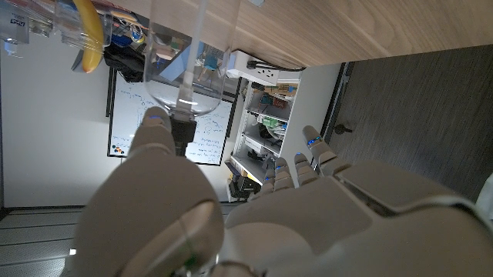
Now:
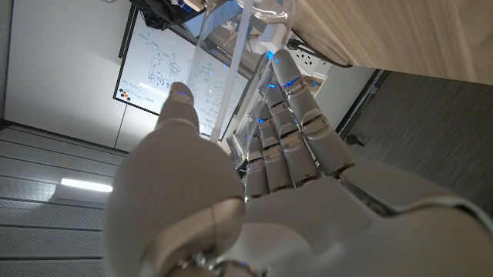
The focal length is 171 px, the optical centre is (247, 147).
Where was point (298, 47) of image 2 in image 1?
[256, 66]
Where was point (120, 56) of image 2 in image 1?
[107, 115]
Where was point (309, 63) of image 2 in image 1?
[271, 75]
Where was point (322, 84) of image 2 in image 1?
[298, 87]
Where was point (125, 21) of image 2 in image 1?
[106, 84]
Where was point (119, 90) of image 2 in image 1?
[112, 146]
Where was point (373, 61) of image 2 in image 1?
[318, 60]
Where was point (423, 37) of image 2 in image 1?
[338, 35]
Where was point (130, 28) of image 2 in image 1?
[112, 88]
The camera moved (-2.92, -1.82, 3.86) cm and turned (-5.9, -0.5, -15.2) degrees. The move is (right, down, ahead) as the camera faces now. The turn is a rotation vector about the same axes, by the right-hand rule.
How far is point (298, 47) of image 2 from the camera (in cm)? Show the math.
Match in image 1: (256, 66)
Lens distortion: small, but non-square pixels can throw off triangulation
Depth by eye ≈ 36.1 cm
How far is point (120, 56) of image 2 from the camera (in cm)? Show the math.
Match in image 1: (107, 115)
Lens distortion: small, but non-square pixels can throw off triangulation
Depth by eye ≈ 153.8 cm
